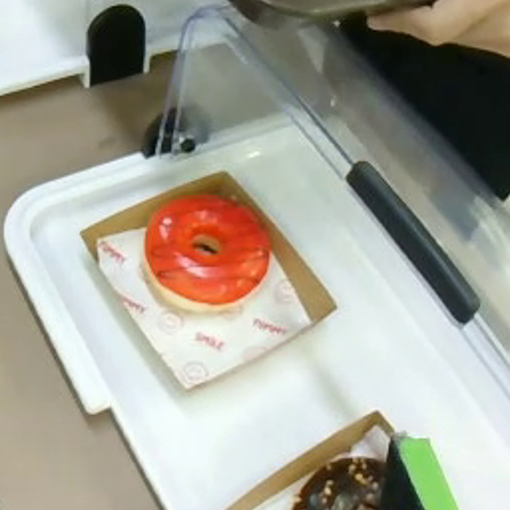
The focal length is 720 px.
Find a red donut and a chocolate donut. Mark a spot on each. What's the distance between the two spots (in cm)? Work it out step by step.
Red donut: pixel (208, 248), depth ~ 50.8 cm
Chocolate donut: pixel (341, 493), depth ~ 41.5 cm
Gap in the image plane ~ 16.8 cm
Depth gap = 50.8 - 41.5 = 9.3 cm
Distance = sqrt(gap in the image plane**2 + depth gap**2) = sqrt(16.8**2 + 9.3**2) = 19.2 cm
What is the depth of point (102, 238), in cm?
51.5
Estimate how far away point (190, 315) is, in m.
0.50
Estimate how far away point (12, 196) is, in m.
0.56
